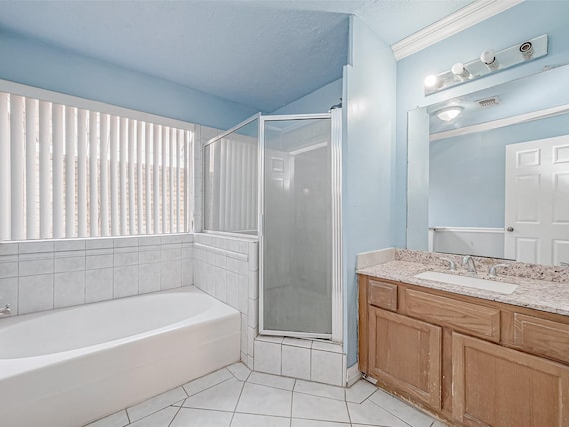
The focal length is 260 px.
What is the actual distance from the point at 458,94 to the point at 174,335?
2.57 meters

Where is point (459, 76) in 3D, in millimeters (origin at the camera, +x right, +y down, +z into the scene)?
(1195, -942, 1867)

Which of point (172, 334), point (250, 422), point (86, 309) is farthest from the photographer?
point (86, 309)

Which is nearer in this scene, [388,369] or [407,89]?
[388,369]

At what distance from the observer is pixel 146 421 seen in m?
1.42

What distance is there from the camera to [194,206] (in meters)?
2.76

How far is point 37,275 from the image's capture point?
74.6 inches

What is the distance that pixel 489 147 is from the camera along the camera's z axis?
5.96 feet

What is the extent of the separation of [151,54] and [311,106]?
5.23 feet

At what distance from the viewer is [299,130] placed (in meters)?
2.00

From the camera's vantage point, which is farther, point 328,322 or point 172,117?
point 172,117

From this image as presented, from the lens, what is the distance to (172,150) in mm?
2639

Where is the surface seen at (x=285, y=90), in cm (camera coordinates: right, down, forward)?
(0, -133, 283)

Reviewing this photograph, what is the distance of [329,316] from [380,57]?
1.98 meters

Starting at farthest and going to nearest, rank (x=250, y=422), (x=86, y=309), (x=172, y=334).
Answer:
(x=86, y=309) > (x=172, y=334) > (x=250, y=422)

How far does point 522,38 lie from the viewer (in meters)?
1.65

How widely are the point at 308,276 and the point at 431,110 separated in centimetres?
156

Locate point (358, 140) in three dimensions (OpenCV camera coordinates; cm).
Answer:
(51, -51, 187)

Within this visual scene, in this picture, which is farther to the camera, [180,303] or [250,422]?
[180,303]

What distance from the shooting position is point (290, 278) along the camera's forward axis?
2.03m

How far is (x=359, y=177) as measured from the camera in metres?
1.88

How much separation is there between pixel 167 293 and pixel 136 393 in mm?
970

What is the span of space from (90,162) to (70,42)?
2.98 ft
